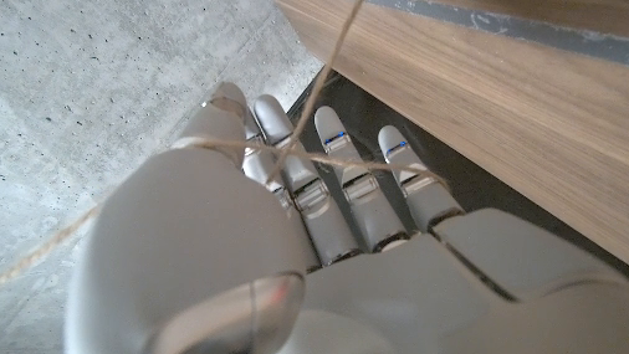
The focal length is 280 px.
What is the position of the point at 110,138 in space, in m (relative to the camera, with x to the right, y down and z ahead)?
(-0.552, -0.093, 0.747)

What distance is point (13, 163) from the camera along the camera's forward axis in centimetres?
67.7

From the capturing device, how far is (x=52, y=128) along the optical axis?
0.679m

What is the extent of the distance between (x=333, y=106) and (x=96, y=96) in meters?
0.592

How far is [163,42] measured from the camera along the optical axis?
698 mm

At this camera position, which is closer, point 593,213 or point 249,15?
point 593,213

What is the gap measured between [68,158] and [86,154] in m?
0.039

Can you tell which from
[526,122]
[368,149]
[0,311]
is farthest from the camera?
[0,311]

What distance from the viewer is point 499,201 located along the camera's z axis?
1.329ft

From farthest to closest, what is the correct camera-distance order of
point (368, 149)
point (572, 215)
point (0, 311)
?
point (0, 311)
point (368, 149)
point (572, 215)

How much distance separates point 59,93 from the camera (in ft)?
2.138

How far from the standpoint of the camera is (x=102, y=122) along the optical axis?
722mm

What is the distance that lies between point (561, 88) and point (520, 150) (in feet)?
0.395

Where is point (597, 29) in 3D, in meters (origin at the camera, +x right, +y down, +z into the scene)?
(0.170, -0.081, 0.173)

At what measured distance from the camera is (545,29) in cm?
20.0

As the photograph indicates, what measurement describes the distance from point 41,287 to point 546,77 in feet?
4.307

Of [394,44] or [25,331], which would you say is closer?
[394,44]

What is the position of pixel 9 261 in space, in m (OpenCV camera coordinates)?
(-0.888, 0.228, 0.786)

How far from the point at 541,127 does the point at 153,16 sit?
0.774 meters

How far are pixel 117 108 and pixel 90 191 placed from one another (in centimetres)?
25.5

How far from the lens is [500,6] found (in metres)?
0.216

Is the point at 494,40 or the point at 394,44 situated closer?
the point at 494,40

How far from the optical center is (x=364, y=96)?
2.269 feet
